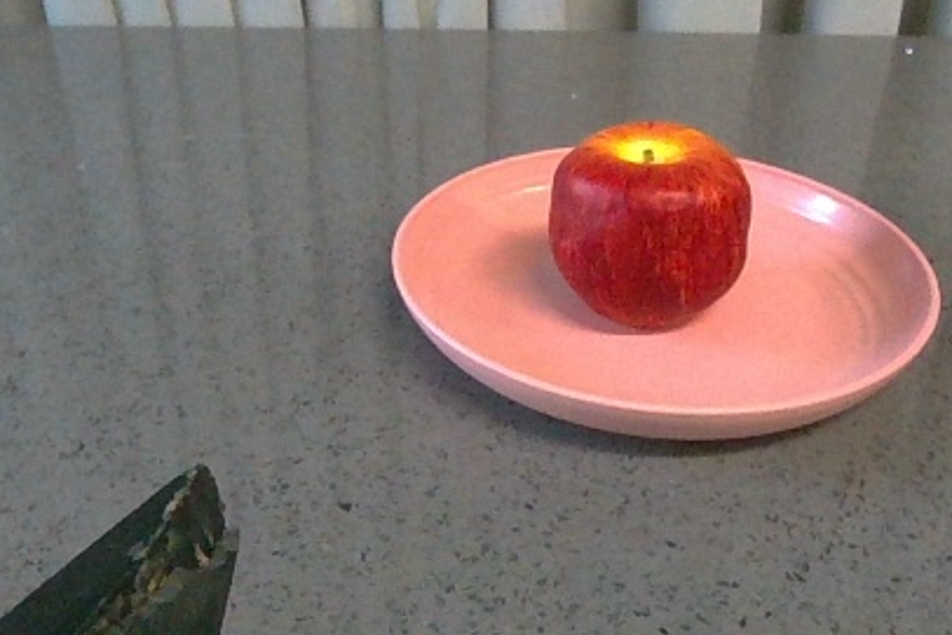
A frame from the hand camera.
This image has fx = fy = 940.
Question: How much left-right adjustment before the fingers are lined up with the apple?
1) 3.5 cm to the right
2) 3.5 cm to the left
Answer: 1

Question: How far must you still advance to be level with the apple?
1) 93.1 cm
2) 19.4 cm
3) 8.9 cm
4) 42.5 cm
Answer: 2

